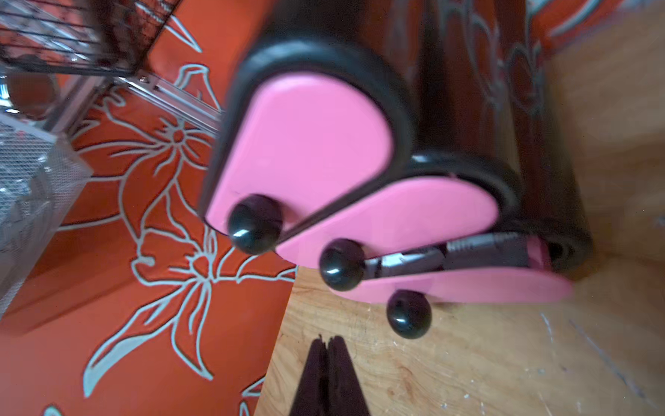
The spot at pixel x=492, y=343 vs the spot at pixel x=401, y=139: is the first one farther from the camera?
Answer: yes
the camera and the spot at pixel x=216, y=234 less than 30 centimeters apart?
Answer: no
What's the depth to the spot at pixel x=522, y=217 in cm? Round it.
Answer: 11 centimeters
